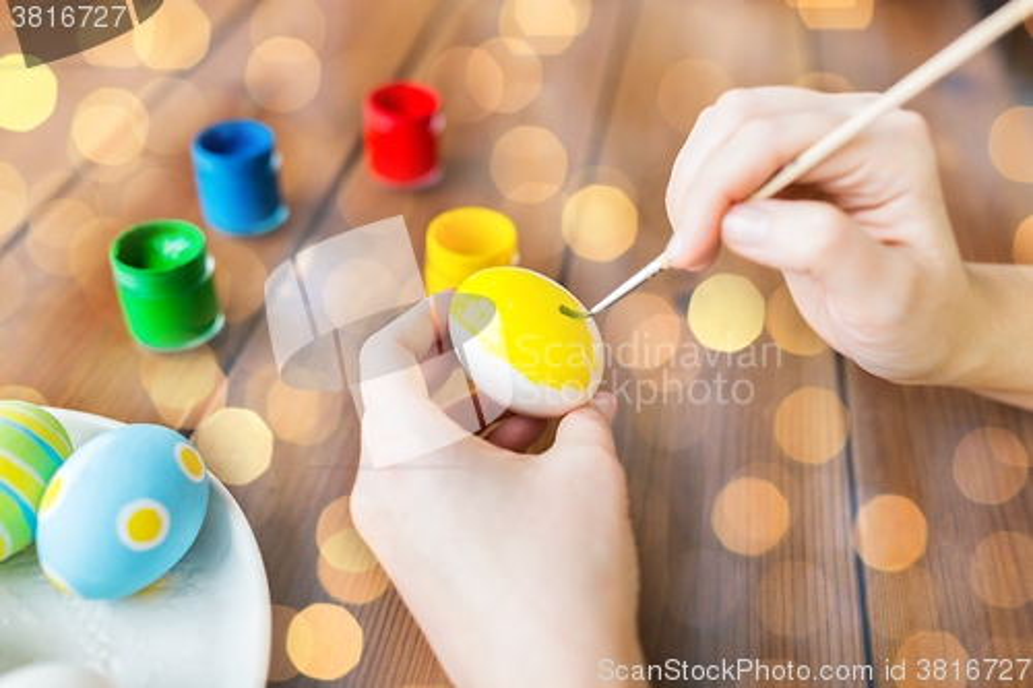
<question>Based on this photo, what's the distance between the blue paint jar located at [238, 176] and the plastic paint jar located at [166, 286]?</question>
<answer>Approximately 5.6cm.</answer>
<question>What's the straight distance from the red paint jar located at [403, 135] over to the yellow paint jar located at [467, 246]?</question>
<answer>Approximately 6.0cm.</answer>
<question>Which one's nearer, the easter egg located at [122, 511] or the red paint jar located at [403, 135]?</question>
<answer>The easter egg.</answer>
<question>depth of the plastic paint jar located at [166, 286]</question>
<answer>Approximately 29.6cm.</answer>
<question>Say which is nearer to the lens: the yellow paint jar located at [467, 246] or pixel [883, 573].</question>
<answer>Pixel [883, 573].</answer>
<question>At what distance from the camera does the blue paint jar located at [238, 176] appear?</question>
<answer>Approximately 33.4cm.</answer>
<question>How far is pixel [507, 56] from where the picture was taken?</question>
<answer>Approximately 44.7cm.</answer>
